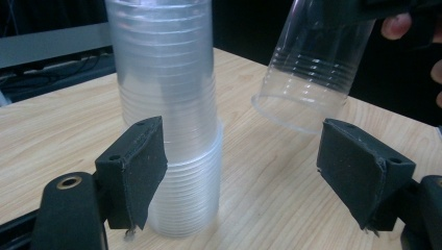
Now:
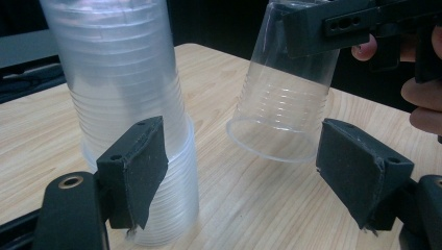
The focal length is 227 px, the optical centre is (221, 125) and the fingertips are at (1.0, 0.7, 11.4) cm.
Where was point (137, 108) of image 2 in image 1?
[176, 107]
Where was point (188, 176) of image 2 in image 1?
[212, 175]
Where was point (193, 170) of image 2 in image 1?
[218, 169]
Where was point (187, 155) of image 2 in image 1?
[214, 155]
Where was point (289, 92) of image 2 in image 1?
[308, 94]
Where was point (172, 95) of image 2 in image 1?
[208, 96]
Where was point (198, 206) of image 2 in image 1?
[218, 203]
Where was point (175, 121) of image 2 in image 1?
[208, 121]
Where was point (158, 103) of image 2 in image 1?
[196, 103]
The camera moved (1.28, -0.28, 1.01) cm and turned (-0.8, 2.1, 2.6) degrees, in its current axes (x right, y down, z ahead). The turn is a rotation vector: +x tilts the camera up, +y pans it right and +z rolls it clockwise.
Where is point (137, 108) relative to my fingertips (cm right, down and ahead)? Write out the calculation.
Match in image 1: (176, 107)
Lens distortion: small
With the camera's turn undone = (176, 107) rotated by (0.8, -2.1, -2.6) degrees = (166, 106)
Disparity in x = 166 - 137 = 29 px
Pixels from centre = 166 - 221 = -55 px
Depth = (focal length * move right - pixels from centre * move ahead) / disparity = (227 * 1.28 - (-55) * 1.01) / 29 = (290.56 - (-55.55)) / 29 = 346.11 / 29 = 11.9 cm
Right of the camera = (x - centre x) * depth / focal length = (137 - 221) * 11.9 / 227 = -4.4 cm
Down from the camera = (y - centre y) * depth / focal length = (108 - 125) * 11.9 / 227 = -0.9 cm
Offset = (right, down, depth) - fingertips = (-4.4, -0.9, 11.9) - (1.0, 0.7, 11.4) = (-5.4, -1.6, 0.5) cm
Between the fingers? no
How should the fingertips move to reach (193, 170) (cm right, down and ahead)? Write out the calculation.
Match in image 1: (218, 169)
Lens distortion: small
With the camera's turn undone = (218, 169) rotated by (0.8, -2.1, -2.6) degrees = (212, 166)
Disparity in x = 212 - 193 = 19 px
Pixels from centre = 212 - 221 = -9 px
Depth = (focal length * move right - pixels from centre * move ahead) / disparity = (227 * 1.28 - (-9) * 1.01) / 19 = (290.56 - (-9.09)) / 19 = 299.65 / 19 = 15.8 cm
Right of the camera = (x - centre x) * depth / focal length = (193 - 221) * 15.8 / 227 = -1.9 cm
Down from the camera = (y - centre y) * depth / focal length = (170 - 125) * 15.8 / 227 = 3.1 cm
Offset = (right, down, depth) - fingertips = (-1.9, 3.1, 15.8) - (1.0, 0.7, 11.4) = (-2.9, 2.4, 4.4) cm
Between the fingers? no
